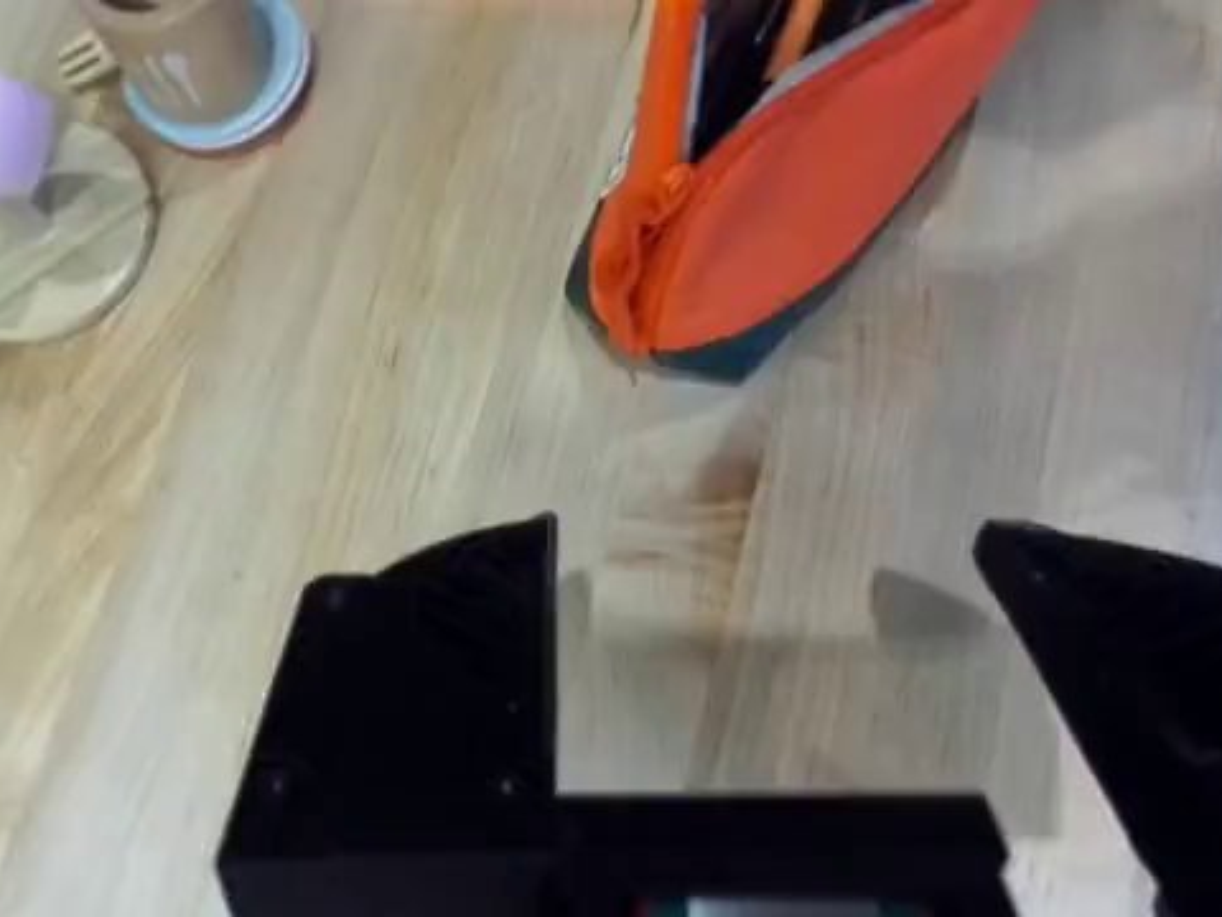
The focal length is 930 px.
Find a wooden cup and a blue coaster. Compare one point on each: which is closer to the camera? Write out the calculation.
Wooden cup: pixel (192, 47), depth ~ 34.6 cm
Blue coaster: pixel (220, 136), depth ~ 38.2 cm
Depths: 34.6 < 38.2
Closer to the camera: wooden cup
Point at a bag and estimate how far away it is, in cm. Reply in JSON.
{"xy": [729, 233], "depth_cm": 28.1}
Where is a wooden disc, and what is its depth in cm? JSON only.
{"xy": [39, 258], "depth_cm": 38.7}
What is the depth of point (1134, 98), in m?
0.343
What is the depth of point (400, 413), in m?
0.355
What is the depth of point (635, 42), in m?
0.380
